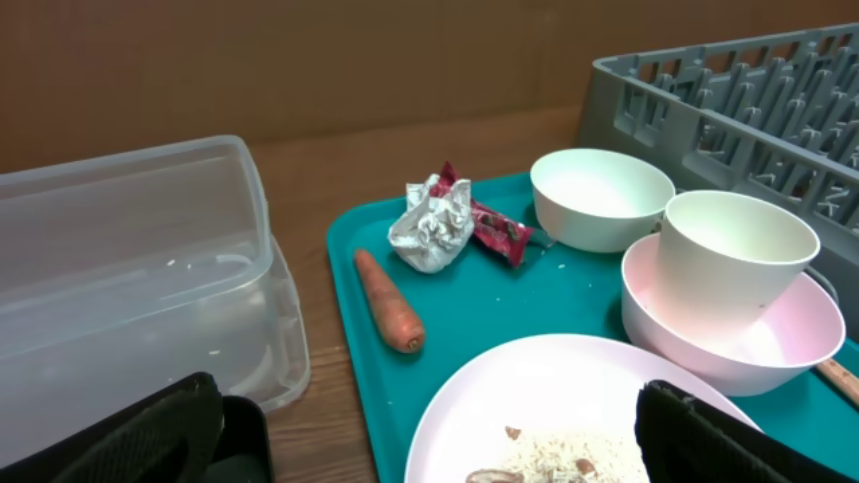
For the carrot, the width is 24 mm.
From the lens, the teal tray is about 330 mm away.
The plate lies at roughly 265 mm from the camera.
